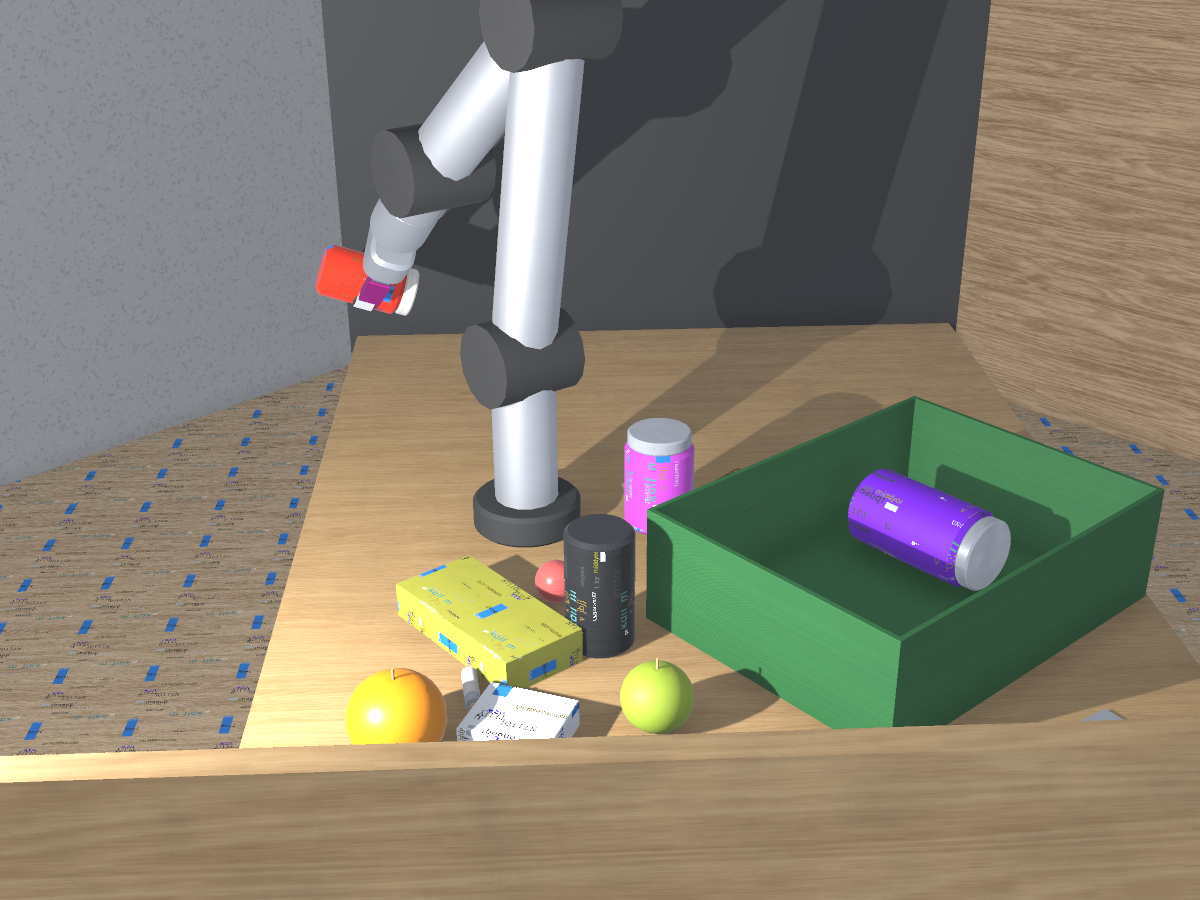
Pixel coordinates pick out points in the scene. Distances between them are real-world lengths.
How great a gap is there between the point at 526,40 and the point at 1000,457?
662mm

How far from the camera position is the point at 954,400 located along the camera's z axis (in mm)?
1891

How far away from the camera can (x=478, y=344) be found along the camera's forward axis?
1.483m

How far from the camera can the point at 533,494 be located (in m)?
1.547

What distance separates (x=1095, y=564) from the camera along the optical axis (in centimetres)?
135.6

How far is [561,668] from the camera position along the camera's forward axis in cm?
134.1

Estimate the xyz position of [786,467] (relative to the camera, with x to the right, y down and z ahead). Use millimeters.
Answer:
(190, 18, 1487)

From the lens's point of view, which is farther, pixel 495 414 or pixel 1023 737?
pixel 495 414

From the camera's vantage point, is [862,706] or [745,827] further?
[862,706]

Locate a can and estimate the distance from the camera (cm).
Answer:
[600, 583], 132.1 cm

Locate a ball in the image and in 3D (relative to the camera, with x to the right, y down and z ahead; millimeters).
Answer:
(551, 581), at (-47, 128, 1425)

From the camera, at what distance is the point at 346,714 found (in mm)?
1203

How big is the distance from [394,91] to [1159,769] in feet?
4.965

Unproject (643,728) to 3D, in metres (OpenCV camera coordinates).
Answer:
(0.037, 0.237, 1.240)

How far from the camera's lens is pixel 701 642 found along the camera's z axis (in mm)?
1368

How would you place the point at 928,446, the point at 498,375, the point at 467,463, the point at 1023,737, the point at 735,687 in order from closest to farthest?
the point at 1023,737 < the point at 735,687 < the point at 498,375 < the point at 928,446 < the point at 467,463

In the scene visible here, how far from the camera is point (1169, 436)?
3.843 meters

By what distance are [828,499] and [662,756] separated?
89.8 cm

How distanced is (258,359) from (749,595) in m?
3.123
